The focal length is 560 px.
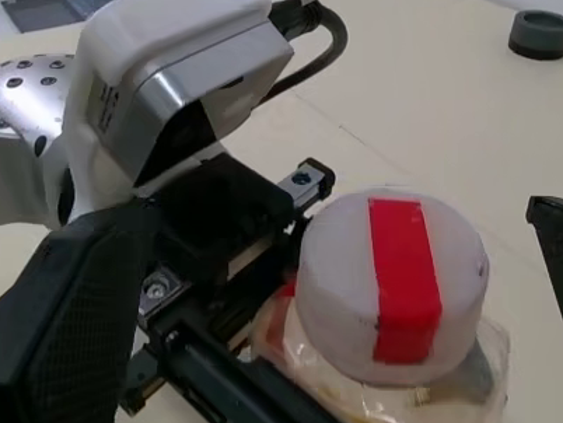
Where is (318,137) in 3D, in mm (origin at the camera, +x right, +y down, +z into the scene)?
(32, -61, 452)

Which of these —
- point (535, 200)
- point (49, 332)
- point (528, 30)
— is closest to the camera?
point (49, 332)

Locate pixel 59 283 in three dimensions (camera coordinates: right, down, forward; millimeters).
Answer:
(-27, 9, 70)

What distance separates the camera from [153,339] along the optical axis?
152 mm

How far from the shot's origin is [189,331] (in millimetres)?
149

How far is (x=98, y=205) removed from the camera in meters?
0.16

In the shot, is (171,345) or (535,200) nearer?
(535,200)

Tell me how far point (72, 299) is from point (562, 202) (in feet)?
0.27

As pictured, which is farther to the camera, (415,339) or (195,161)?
(195,161)

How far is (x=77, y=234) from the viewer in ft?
0.26

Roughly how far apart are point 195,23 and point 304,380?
8.5 cm

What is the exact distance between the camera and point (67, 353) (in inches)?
2.66

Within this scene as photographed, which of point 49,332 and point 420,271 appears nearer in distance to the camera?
point 49,332

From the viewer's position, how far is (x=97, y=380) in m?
0.08

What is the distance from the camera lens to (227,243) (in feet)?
0.52

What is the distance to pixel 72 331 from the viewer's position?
0.07 meters

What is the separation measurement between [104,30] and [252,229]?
0.07 meters

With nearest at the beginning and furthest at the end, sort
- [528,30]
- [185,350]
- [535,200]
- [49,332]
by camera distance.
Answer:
[49,332], [535,200], [185,350], [528,30]

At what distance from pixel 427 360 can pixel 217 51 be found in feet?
0.26

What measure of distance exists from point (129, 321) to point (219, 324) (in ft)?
0.25

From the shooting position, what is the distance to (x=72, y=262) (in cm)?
7.3

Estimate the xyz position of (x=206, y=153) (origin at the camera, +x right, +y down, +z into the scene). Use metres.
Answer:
(-0.024, -0.019, 0.182)

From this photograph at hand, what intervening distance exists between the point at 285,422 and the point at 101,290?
6.6cm
